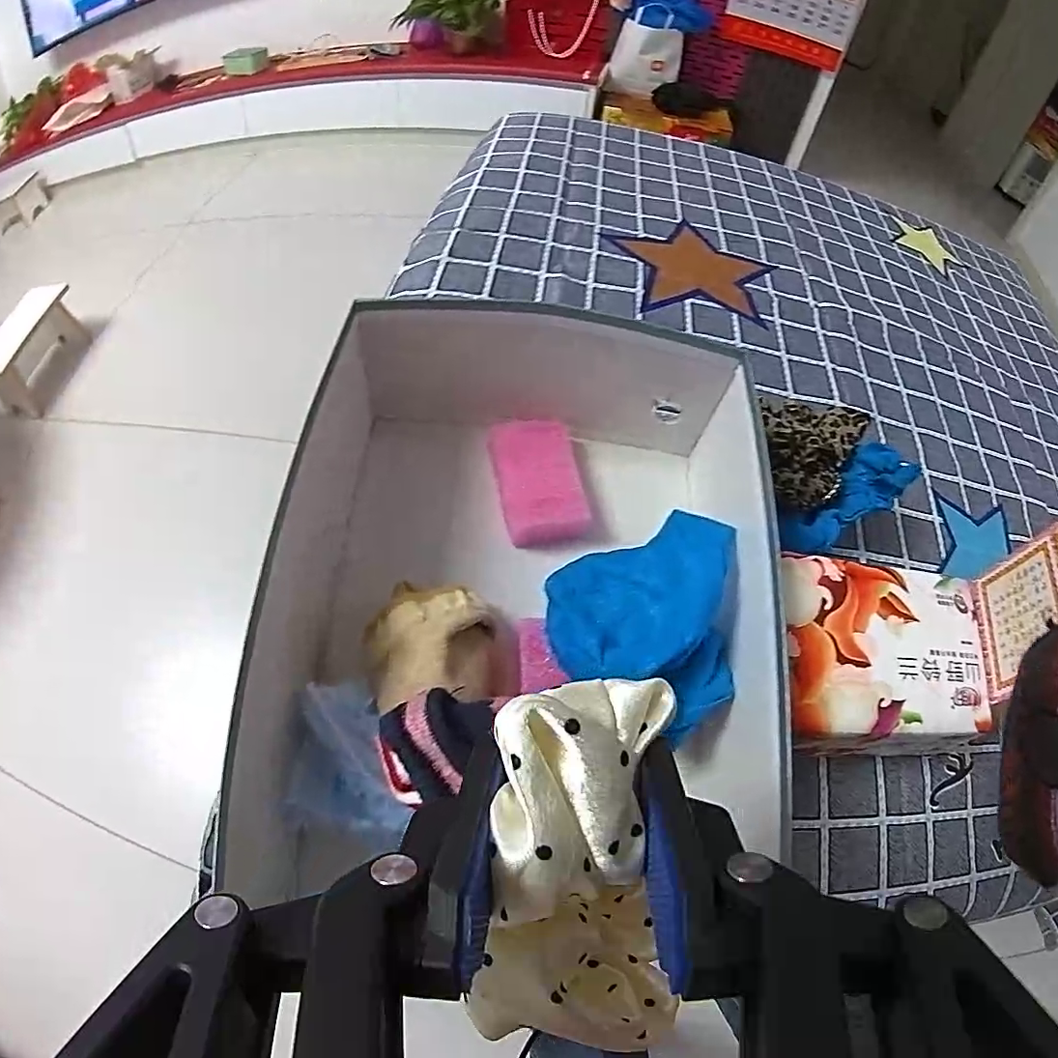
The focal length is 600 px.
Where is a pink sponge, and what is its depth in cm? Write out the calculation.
Location: (537, 480)
Endpoints: (498, 492), (581, 472)
Size in the image = √((581 − 498)² + (492 − 472)²) = 85 px
Actual size ≈ 4.7 cm
Depth = focal length × actual size ÷ size in the image = 600 × 4.7 ÷ 85 = 33.2 cm
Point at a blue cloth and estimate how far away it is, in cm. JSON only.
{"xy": [643, 615], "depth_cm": 25.5}
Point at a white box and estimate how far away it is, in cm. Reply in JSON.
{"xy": [547, 326], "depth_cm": 27.3}
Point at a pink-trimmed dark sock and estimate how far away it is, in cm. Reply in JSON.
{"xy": [431, 731], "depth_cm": 19.9}
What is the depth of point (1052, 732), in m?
0.11
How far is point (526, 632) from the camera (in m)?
0.28
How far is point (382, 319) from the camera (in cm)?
25.8
